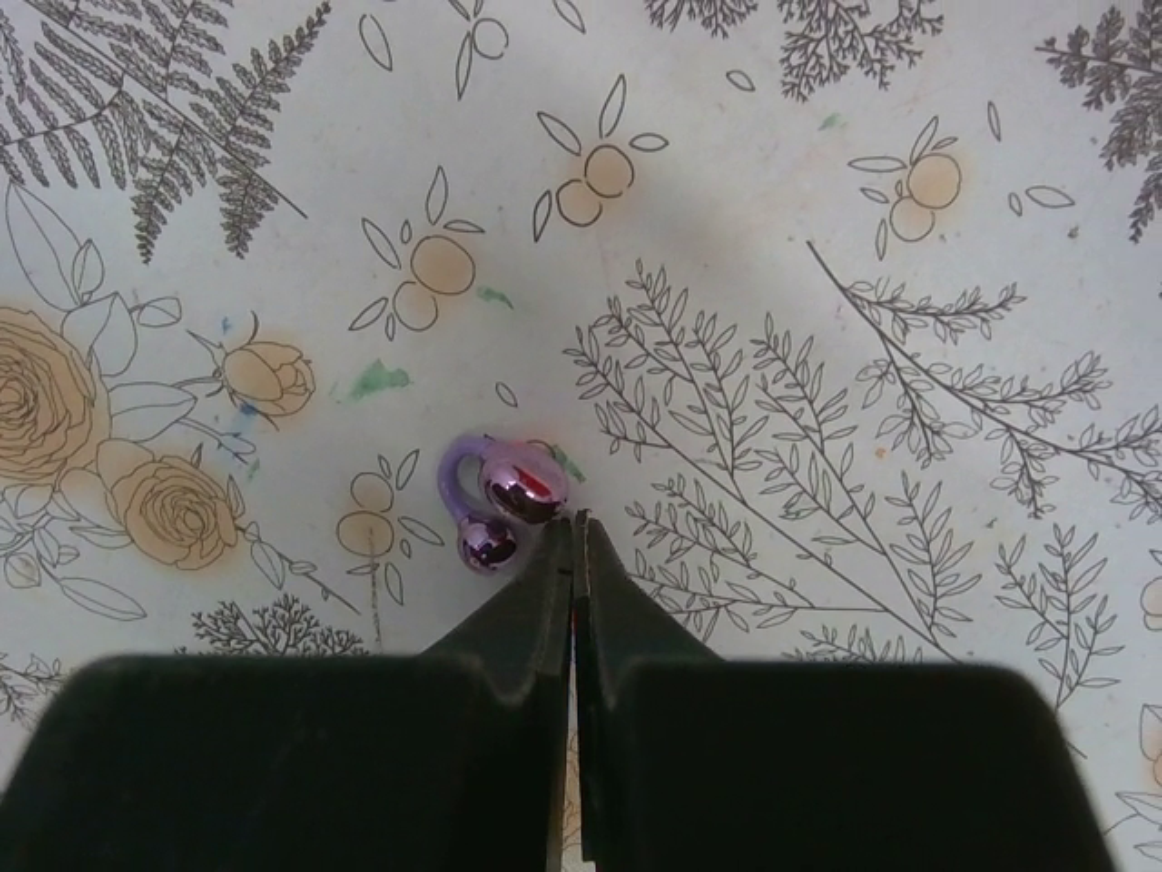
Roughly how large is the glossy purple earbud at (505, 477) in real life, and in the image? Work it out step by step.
True span ~ 2.5 cm
Edges: (458, 526), (536, 447)
Apparent span = sqrt((536 - 458)**2 + (526 - 447)**2) = 111 px
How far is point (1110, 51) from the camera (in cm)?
12.5
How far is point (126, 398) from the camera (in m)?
0.150
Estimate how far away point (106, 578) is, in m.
0.163
